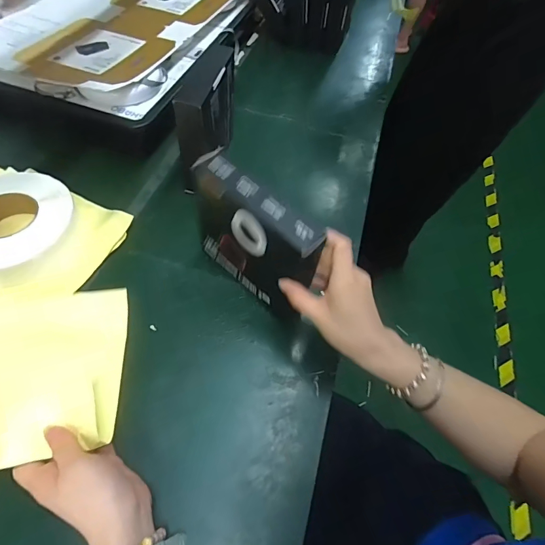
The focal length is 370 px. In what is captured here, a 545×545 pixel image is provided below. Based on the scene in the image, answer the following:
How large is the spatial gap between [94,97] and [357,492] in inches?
26.60

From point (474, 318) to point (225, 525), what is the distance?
1287 mm

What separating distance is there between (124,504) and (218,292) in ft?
0.76

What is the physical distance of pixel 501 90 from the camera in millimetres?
691

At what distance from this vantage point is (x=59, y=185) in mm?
506

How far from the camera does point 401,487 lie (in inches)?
19.45

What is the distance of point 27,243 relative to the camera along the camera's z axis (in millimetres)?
459

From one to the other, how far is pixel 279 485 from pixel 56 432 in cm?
20.9

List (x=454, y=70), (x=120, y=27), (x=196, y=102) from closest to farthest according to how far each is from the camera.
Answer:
(x=196, y=102) < (x=120, y=27) < (x=454, y=70)

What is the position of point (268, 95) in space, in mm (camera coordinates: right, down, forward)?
(-9, -344, 685)

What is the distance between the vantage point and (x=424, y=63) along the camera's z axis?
0.79 metres

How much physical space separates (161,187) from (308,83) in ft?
1.32

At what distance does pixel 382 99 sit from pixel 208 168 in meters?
0.52

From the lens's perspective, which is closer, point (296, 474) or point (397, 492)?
point (296, 474)

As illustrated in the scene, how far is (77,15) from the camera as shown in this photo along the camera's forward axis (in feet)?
2.11

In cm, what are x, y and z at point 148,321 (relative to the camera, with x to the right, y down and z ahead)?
(-15.0, 5.8, 44.5)

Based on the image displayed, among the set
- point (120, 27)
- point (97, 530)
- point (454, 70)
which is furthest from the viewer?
point (454, 70)

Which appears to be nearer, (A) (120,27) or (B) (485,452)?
(B) (485,452)

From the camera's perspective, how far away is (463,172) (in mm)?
873

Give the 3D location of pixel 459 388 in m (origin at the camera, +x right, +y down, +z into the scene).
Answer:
(0.181, 0.111, 0.366)

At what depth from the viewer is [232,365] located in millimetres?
425

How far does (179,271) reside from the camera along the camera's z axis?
478 mm
